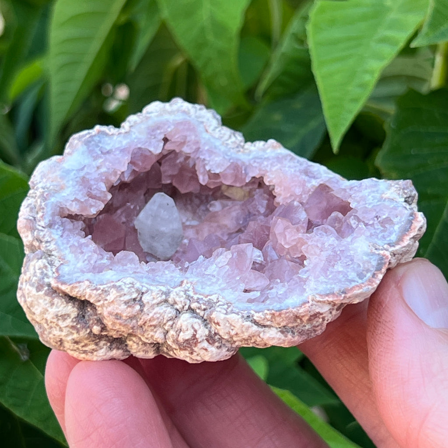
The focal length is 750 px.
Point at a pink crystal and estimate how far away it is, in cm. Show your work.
Position in the image: (221, 249)
Edges: (26, 246), (422, 233)
Span in pixels = sqrt((422 - 26)^2 + (246 - 233)^2) = 396 px
Real span: about 6.9 cm
Distance from the camera = focal length * real span / span in pixels = 750 * 6.9 / 396 = 13.1 cm
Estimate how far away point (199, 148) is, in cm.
14.0
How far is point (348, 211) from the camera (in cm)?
13.8
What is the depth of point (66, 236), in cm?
13.0
